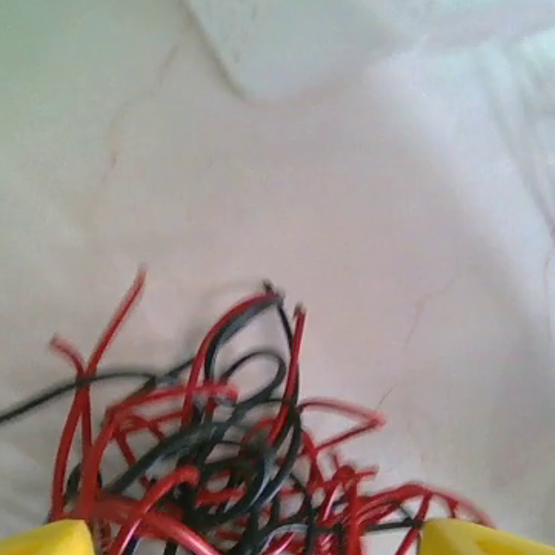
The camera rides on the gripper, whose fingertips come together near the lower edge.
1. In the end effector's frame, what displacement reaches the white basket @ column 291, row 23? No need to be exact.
Head 1 centimeter right, 8 centimeters up and 17 centimeters forward.
